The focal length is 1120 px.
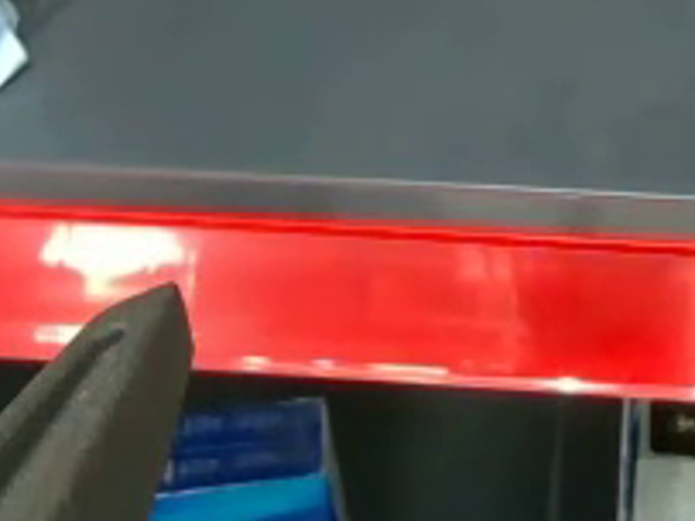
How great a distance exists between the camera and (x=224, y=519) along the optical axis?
543mm

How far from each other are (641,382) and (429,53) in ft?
0.35

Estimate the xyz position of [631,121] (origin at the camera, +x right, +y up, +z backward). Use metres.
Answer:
(0.067, 0.033, -0.265)

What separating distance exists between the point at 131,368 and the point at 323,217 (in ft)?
0.43

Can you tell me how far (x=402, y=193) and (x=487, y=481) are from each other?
461 millimetres

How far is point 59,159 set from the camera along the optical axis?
0.28m

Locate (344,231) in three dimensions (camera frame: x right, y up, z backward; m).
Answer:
(0.000, 0.006, -0.240)

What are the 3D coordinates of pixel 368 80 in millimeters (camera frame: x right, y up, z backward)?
(6, 44, -291)

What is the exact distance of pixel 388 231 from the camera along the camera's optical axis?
0.24 metres

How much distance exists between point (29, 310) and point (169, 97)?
0.214 ft

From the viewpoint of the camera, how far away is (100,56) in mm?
312

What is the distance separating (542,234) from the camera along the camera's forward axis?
0.772 ft

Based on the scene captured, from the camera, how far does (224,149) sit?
27.7 cm

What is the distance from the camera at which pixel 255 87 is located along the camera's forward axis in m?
0.29

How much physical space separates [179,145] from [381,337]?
7.0 centimetres

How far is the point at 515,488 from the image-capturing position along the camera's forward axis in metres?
0.67

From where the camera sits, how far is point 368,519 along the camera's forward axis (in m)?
0.67

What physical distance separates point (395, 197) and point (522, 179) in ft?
0.10
